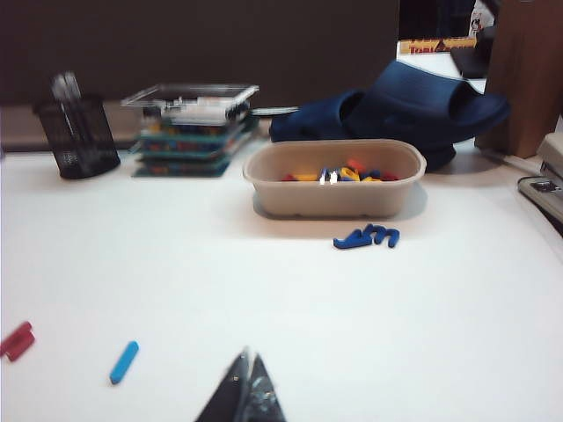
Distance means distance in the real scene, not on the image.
Distance between the spot at column 325, row 266 and the spot at column 450, row 207 please
16.5 centimetres
please estimate depth for the spot at column 325, row 266
35.5 centimetres
What's the camera's distance to the spot at column 397, row 110?
47.1 centimetres
How far is the spot at column 296, row 223 from where the picture was taken?
42.1 centimetres
Which would the camera see as farther away: the spot at column 177, row 311 or the spot at column 383, row 380?
The spot at column 177, row 311
90 centimetres — is the spot at column 126, row 215 closer than that to the camera? Reply YES or NO.
YES
distance the spot at column 177, row 311 and the spot at column 296, row 223
15.5 centimetres
